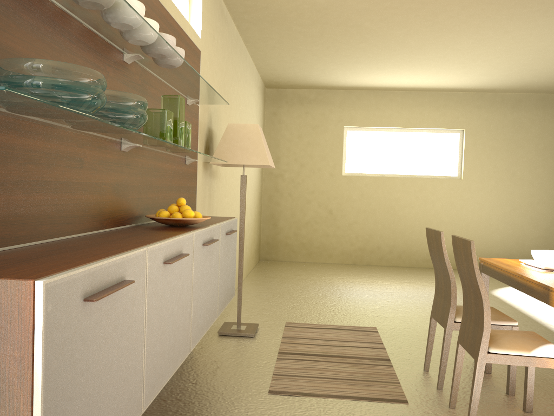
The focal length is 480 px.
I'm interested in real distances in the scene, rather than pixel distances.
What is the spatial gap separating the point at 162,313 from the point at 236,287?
4157 mm

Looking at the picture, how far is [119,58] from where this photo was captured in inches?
84.6

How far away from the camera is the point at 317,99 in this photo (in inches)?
325

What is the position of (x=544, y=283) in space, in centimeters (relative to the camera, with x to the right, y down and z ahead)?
(145, 41, 260)

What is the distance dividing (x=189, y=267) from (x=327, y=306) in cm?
330

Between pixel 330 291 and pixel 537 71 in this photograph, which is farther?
pixel 537 71

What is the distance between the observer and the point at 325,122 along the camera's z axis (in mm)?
8258

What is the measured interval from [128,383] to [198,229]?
980 millimetres

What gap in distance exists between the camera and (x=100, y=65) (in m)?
1.96

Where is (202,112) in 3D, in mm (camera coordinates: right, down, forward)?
(-601, -771, 3875)

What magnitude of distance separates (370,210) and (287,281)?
2457 millimetres

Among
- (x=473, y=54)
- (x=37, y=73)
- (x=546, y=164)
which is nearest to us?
(x=37, y=73)

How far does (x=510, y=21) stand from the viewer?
4.76 m

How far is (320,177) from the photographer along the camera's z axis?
8303 mm

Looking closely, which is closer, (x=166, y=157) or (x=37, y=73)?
(x=37, y=73)

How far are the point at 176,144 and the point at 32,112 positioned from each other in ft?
2.99

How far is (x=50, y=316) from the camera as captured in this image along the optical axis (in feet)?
3.36

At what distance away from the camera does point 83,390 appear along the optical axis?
46.9 inches

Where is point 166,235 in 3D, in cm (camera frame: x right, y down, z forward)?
(-45, 11, 197)

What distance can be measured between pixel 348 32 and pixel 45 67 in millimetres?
4571

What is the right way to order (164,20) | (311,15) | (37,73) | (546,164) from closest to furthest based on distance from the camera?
1. (37,73)
2. (164,20)
3. (311,15)
4. (546,164)

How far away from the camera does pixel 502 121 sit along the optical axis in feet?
26.3

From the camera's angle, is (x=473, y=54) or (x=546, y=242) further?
(x=546, y=242)
